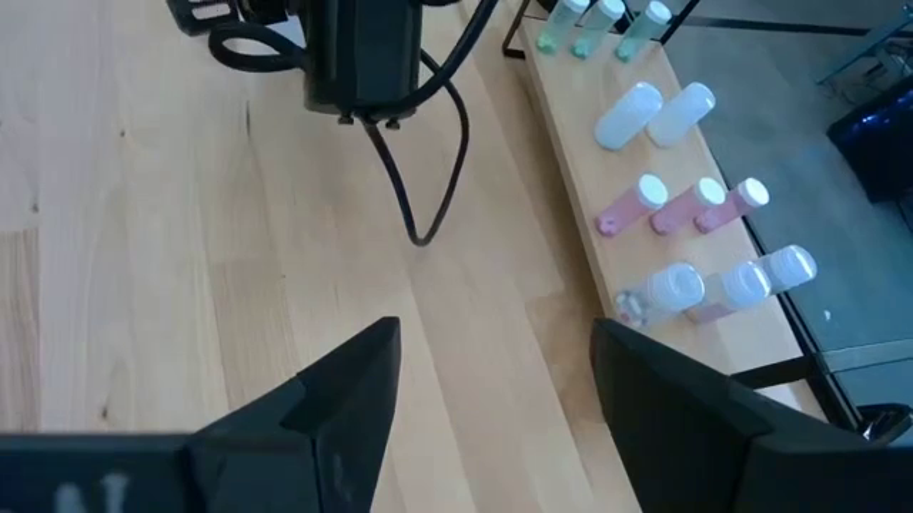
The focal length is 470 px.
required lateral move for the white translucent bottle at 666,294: right
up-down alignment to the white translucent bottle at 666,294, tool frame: down by 0.087m
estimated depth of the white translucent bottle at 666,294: 0.329m
